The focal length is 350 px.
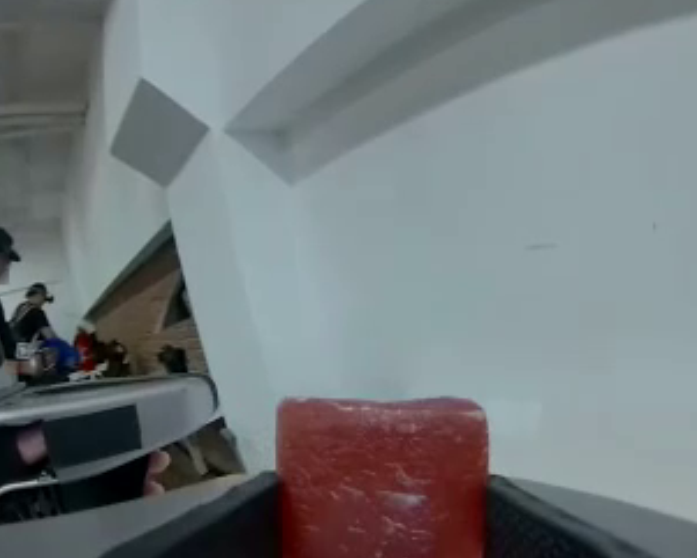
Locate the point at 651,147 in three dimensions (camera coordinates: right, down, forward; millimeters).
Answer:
(412, -192, 366)

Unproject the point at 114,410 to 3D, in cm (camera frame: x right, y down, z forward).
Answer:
(-9.4, 5.1, 12.2)

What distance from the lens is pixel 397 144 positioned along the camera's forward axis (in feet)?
2.173

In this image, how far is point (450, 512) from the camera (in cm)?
7.7

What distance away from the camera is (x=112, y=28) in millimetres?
874

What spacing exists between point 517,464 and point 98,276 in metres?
3.197

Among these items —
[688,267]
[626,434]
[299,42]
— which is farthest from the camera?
[299,42]

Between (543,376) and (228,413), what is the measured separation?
926 mm

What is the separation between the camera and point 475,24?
505 mm

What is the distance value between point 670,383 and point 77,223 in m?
4.172

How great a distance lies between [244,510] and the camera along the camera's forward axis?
72 millimetres

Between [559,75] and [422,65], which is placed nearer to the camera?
[559,75]

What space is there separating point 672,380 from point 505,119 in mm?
493

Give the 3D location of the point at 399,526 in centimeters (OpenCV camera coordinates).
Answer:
(1.2, 6.5, 7.8)

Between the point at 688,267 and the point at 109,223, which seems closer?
the point at 688,267

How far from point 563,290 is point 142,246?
1.719 metres

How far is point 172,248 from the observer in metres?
1.648

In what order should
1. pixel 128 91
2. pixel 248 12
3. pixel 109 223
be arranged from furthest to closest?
pixel 109 223
pixel 128 91
pixel 248 12

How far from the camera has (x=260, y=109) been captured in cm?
76.3

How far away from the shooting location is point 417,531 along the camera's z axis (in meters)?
0.077

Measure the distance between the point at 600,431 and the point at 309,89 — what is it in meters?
0.884

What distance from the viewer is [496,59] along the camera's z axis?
495 millimetres

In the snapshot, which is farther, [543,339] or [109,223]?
[109,223]
